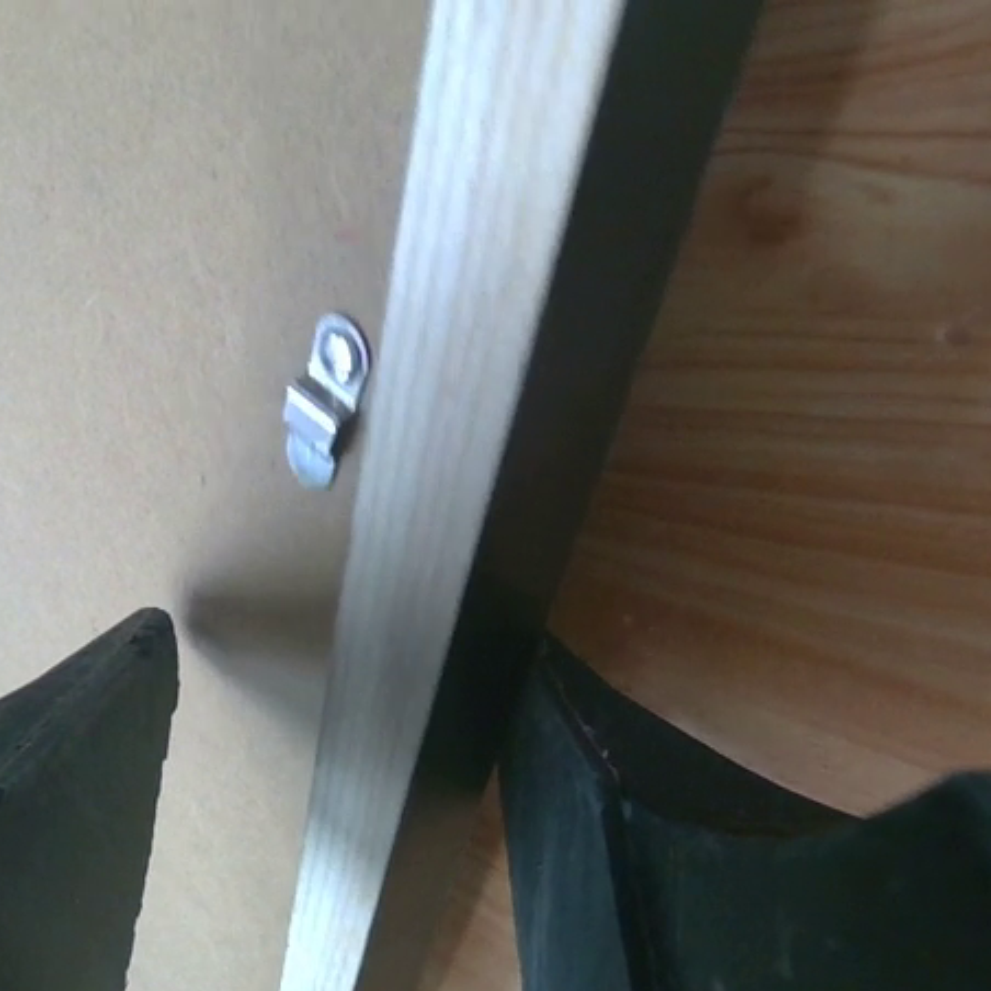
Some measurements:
The gap between the jaw tips and the small metal clip @ (x=325, y=393) is about 1.5 inches.
